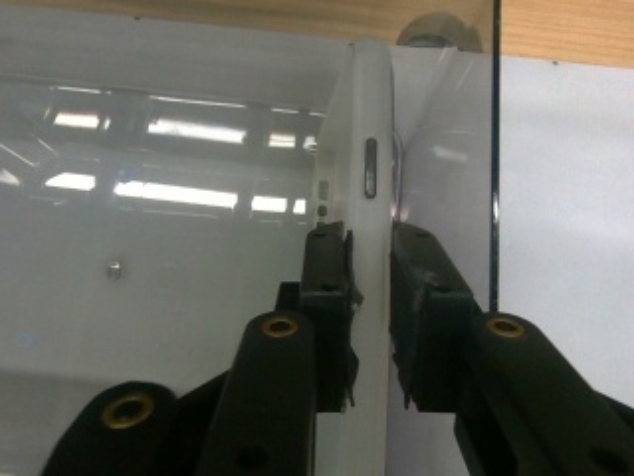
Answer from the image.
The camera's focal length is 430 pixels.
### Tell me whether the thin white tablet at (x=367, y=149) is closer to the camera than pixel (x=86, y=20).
Yes

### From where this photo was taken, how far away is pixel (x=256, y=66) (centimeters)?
Approximately 20.0 centimeters

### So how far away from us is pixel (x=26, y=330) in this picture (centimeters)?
Approximately 17.1 centimeters

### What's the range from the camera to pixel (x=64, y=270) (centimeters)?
Approximately 17.7 centimeters

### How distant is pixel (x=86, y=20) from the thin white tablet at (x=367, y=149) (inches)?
Approximately 7.1 inches

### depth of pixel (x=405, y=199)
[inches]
Approximately 7.2 inches

